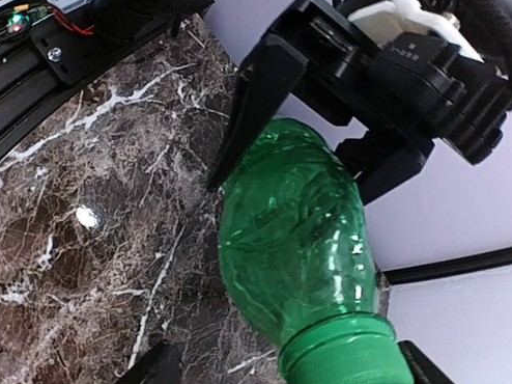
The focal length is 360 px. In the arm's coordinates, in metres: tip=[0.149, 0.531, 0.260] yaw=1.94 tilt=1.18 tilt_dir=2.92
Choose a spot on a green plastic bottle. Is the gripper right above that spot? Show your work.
Green plastic bottle: at (297, 268)
Where the gripper would land: (44, 320)
Error right in the image ≈ -0.001 m
Error up in the image ≈ 0.027 m
Image right, in the arm's axes = (cos(yaw), sin(yaw)) = (cos(1.94), sin(1.94)) = (-0.361, 0.933)
Image up, in the arm's axes = (-sin(yaw), cos(yaw)) = (-0.933, -0.361)
Move = error right × image right + error up × image up = -0.001 × (-0.361, 0.933) + 0.027 × (-0.933, -0.361) = (-0.025, -0.011) m
New position = tip + move = (0.149, 0.531) + (-0.025, -0.011) = (0.124, 0.520) m
Distance to move = √((-0.025)² + (-0.011)²) = 0.027 m
Lined up (within 0.02 m)? 0.027 ≥ 0.02, so no
